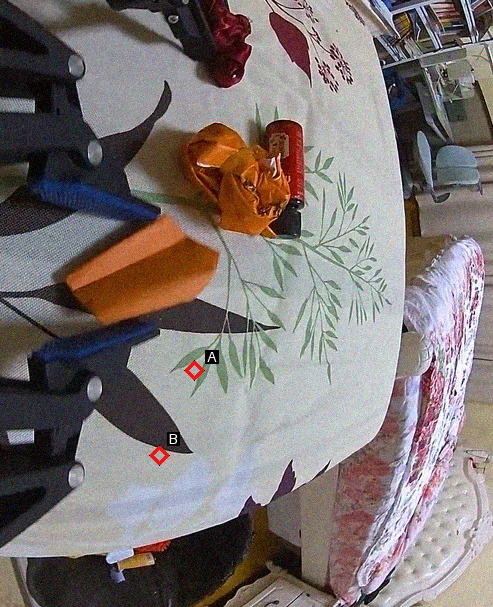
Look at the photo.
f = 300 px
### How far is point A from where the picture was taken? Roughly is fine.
Roughly 15 centimetres from the viewpoint.

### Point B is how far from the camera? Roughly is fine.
Close to 14 centimetres.

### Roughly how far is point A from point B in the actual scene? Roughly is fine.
About 5 centimetres, straight-line.

